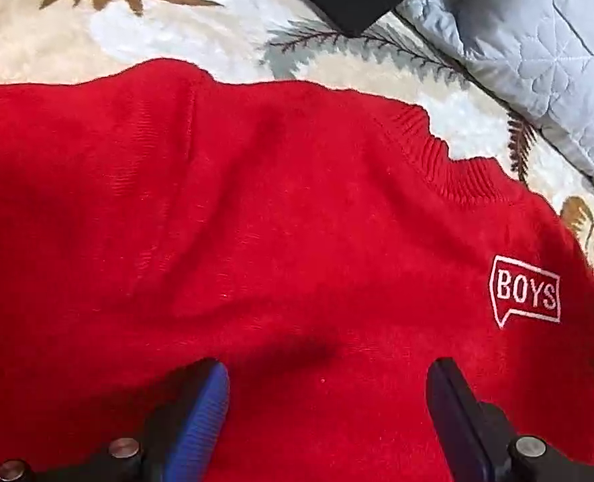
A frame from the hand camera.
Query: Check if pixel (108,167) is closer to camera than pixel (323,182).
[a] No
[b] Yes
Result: b
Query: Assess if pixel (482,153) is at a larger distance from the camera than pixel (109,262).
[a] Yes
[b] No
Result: a
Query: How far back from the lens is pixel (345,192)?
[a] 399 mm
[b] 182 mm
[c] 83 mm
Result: b
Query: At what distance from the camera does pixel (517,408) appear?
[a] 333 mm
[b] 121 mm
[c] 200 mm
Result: c
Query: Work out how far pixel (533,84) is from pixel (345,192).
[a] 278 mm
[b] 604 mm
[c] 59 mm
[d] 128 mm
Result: a
